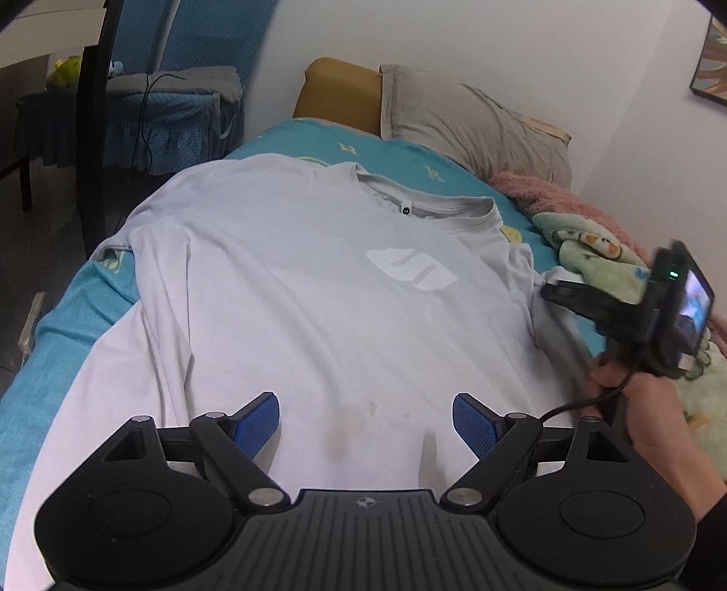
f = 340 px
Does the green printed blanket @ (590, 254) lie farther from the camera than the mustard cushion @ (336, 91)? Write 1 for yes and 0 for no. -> 0
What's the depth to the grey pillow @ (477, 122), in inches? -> 31.2 inches
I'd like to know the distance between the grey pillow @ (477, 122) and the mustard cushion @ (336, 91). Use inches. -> 16.0 inches
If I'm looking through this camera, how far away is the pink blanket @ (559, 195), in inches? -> 28.1 inches
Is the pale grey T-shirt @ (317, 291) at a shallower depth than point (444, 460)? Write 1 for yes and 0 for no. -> 0
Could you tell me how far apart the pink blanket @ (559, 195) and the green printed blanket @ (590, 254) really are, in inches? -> 9.1 inches
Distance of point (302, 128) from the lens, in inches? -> 25.4 inches
